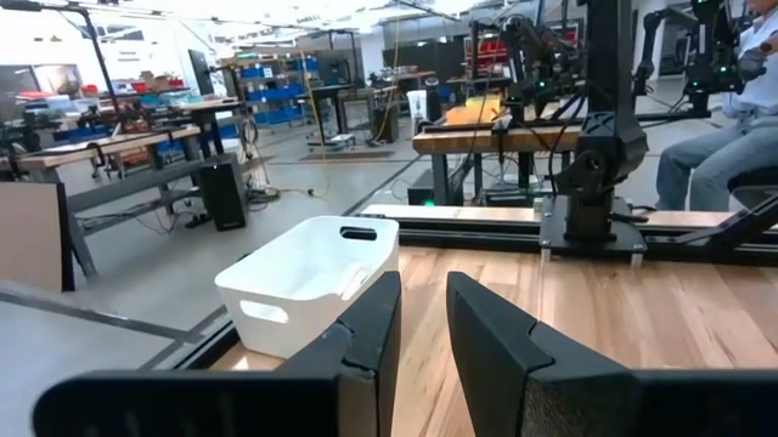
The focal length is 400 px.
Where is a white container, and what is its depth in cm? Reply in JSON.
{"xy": [282, 313], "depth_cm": 37.8}
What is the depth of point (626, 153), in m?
0.456
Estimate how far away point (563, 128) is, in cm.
142.0
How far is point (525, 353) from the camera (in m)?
0.063
